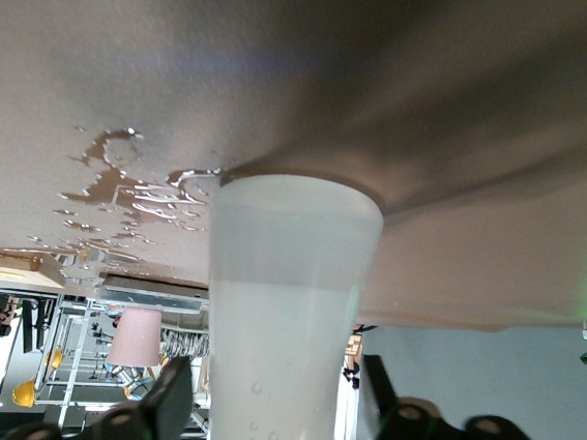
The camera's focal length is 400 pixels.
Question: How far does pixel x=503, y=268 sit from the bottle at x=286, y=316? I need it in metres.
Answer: Approximately 0.184 m.

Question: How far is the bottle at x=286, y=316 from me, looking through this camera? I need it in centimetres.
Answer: I'd say 12.9 cm.

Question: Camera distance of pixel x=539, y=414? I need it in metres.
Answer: Maybe 1.227 m.

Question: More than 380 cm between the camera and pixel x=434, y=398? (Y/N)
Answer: N

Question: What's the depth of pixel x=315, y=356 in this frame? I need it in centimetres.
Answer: Estimated at 13.3 cm.

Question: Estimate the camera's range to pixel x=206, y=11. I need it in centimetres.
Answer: About 7.2 cm.

